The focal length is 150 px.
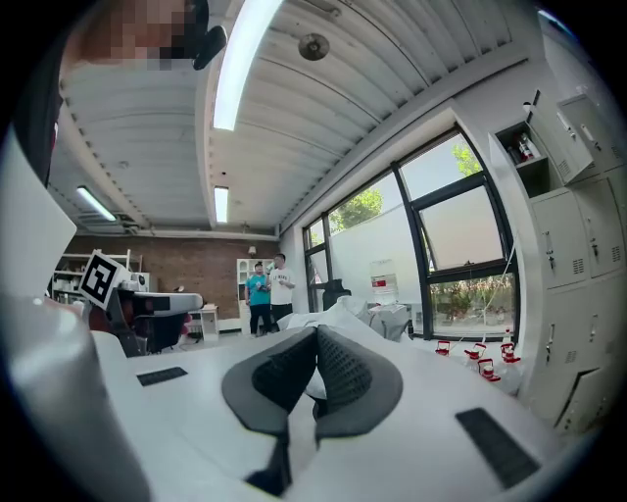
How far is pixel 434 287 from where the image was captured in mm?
1476

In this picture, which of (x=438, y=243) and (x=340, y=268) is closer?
(x=438, y=243)

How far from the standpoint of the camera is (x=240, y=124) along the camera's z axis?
1.35 m

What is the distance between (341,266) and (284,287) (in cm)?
119.7

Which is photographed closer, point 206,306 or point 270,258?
point 206,306

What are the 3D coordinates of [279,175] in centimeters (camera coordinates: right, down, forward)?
(-65.0, -139.1, 244.8)

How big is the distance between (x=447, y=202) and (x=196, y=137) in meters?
2.99

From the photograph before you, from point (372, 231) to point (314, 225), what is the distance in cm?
178.5

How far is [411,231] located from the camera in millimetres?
1626

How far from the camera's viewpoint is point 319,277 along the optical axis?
11.750 feet

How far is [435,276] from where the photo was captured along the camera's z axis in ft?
4.69

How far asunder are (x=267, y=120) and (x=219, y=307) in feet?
14.33

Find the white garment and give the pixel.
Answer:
(345,312)

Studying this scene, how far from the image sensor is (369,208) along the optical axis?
91.83 inches

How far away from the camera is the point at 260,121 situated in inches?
54.07

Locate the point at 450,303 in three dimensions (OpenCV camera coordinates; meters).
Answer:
(1.547, 0.574, 1.325)

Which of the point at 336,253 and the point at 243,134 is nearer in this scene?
the point at 243,134

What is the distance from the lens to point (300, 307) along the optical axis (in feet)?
12.33
